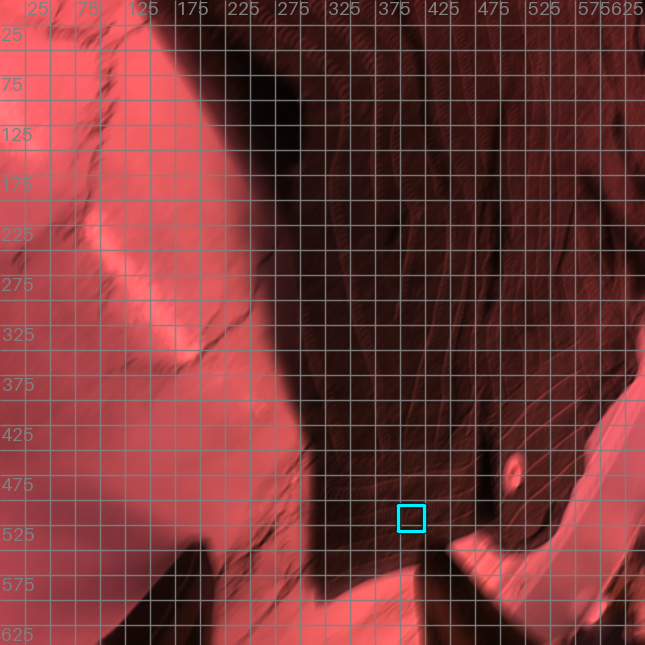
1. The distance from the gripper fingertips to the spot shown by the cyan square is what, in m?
Around 0.034 meters
